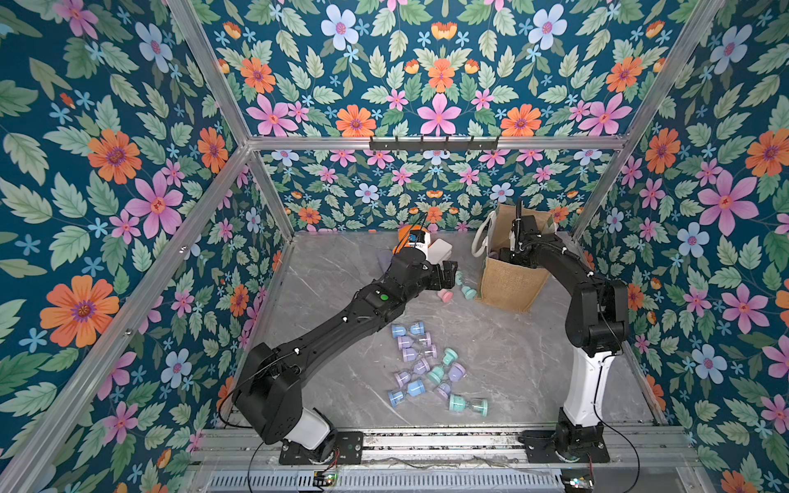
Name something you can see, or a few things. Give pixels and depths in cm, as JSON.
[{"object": "blue hourglass", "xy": [391, 393], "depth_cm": 80.7}, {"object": "purple hourglass", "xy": [402, 377], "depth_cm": 83.2}, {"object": "teal hourglass", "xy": [450, 355], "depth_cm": 88.3}]
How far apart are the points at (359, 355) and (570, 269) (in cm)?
63.3
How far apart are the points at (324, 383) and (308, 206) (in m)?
0.654
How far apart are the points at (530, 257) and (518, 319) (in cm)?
30.5
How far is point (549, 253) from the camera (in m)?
0.693
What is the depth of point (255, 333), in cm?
100.8
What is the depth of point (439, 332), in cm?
95.9
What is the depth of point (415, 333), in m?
0.930
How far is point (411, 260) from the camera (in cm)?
59.4
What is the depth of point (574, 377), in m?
0.636
